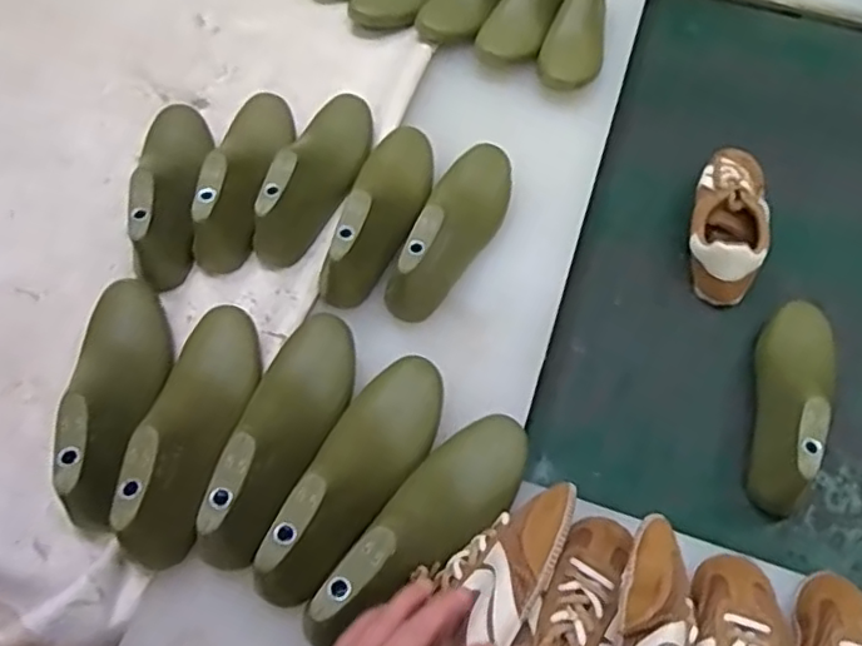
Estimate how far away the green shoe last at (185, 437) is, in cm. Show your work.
Edge pixels: (238, 307), (136, 563)
True span across the line of sight: about 22.3 cm
Span in the image = sqrt((238 - 136)^2 + (563 - 307)^2) = 276 px
Focal length: about 720 px
Depth = focal length * true span / span in the image = 720 * 22.3 / 276 = 58.2 cm
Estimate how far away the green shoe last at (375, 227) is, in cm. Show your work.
Edge pixels: (418, 129), (328, 305)
True span across the line of sight: about 19.7 cm
Span in the image = sqrt((418 - 328)^2 + (305 - 129)^2) = 198 px
Depth = focal length * true span / span in the image = 720 * 19.7 / 198 = 71.6 cm
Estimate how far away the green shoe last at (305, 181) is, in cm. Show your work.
Edge pixels: (363, 99), (257, 256)
True span across the line of sight: about 19.7 cm
Span in the image = sqrt((363 - 257)^2 + (256 - 99)^2) = 189 px
Depth = focal length * true span / span in the image = 720 * 19.7 / 189 = 75.0 cm
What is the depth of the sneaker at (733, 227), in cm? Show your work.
Edge pixels: (728, 147), (728, 306)
True span across the line of sight: about 17.9 cm
Span in the image = 306 - 147 = 159 px
Depth = focal length * true span / span in the image = 720 * 17.9 / 159 = 81.1 cm
